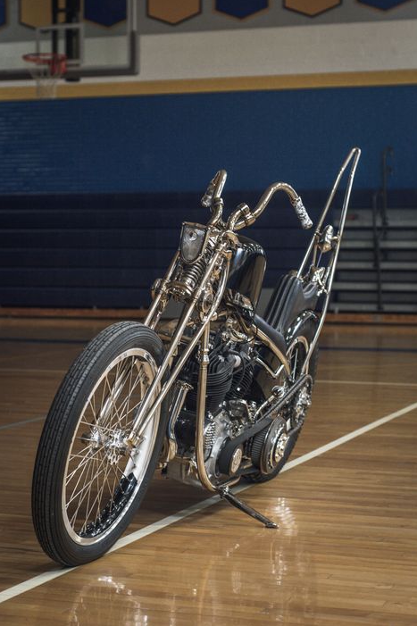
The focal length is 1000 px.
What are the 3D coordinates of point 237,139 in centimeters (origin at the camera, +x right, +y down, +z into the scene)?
(39, -236, 1368)

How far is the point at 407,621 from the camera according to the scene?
2.17 m

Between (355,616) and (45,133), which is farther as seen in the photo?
(45,133)

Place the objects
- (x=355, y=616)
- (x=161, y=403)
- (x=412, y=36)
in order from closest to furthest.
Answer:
(x=355, y=616) → (x=161, y=403) → (x=412, y=36)

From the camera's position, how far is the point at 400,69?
42.6ft

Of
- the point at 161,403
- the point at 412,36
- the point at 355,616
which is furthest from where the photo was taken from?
the point at 412,36

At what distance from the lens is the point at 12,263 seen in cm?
1369

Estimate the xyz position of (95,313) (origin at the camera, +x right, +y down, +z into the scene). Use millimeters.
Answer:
(-1496, 12, 13329)

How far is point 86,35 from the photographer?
42.8ft

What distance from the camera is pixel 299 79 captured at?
13.4 m

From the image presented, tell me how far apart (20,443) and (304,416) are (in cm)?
135

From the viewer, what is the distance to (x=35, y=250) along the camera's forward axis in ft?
44.8

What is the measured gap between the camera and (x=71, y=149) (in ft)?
46.4

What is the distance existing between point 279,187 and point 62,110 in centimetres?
1118

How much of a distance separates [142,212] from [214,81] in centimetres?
207

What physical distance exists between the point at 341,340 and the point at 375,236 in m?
2.99

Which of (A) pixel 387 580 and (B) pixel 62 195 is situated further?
(B) pixel 62 195

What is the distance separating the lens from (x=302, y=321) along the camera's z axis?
12.1 ft

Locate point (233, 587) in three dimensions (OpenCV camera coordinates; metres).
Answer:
(0.06, 0.66, 2.42)

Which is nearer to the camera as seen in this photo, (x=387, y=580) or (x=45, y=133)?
(x=387, y=580)

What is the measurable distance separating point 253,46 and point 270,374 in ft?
35.5

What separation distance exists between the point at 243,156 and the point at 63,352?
5.99 meters

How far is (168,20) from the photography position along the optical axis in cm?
1374
